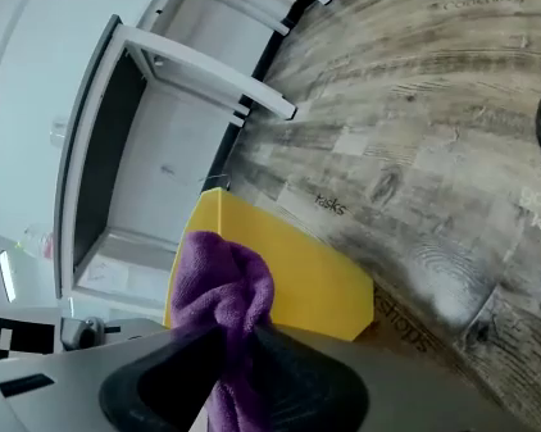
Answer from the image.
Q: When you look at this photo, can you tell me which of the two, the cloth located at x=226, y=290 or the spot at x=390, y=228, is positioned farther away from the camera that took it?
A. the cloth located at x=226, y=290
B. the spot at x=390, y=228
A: B
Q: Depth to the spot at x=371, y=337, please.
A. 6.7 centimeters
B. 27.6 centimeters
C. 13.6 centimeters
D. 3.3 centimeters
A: B
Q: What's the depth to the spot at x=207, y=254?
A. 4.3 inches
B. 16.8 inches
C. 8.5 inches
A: A
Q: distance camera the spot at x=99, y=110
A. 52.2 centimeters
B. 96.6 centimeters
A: A
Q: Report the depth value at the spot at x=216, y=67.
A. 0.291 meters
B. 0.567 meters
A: B
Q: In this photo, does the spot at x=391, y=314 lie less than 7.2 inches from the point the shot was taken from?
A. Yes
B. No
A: B
